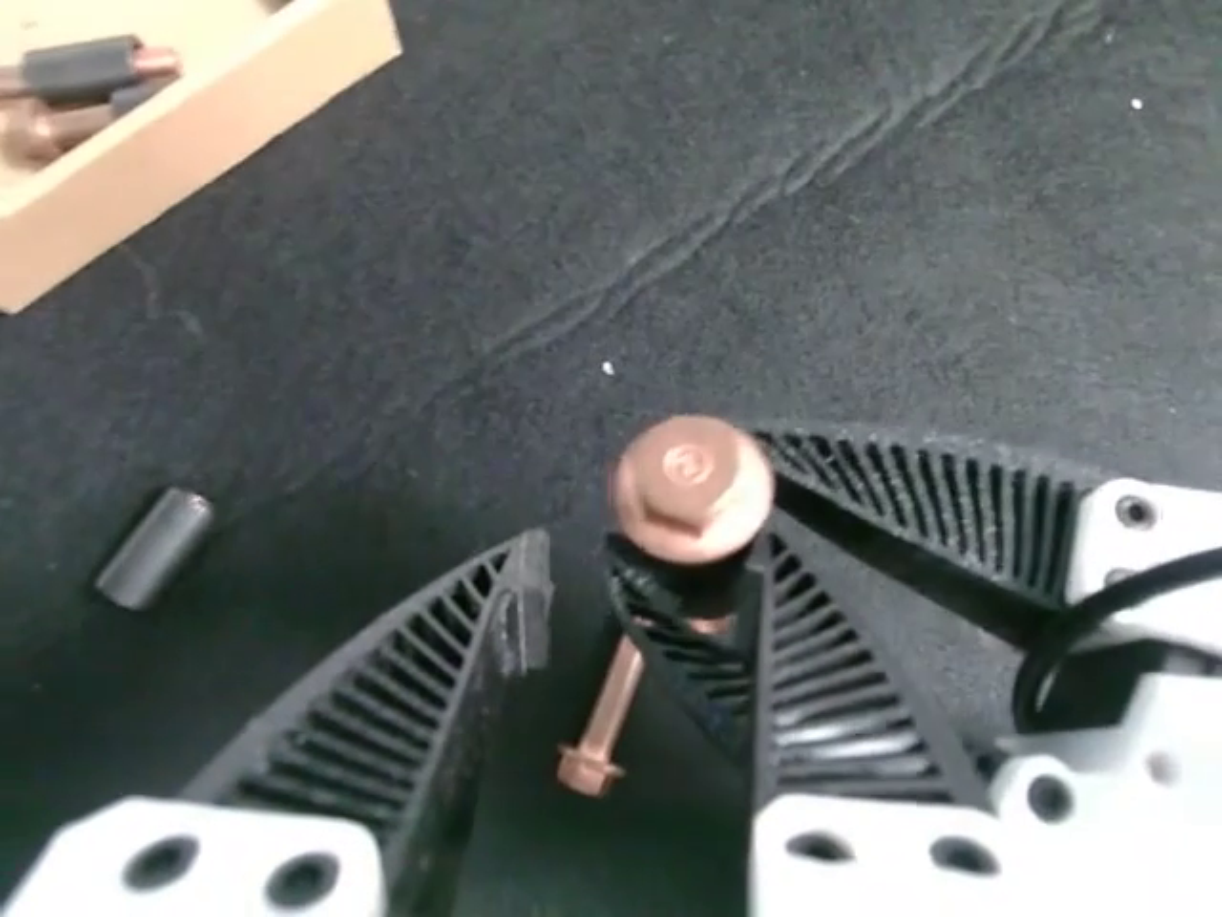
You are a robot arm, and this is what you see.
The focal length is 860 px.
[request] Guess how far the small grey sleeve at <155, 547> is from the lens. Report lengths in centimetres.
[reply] Close to 25.3 centimetres.
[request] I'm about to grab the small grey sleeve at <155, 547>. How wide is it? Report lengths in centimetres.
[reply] Roughly 1.7 centimetres.
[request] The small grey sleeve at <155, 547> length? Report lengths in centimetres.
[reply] I'd put the small grey sleeve at <155, 547> at 4.1 centimetres.
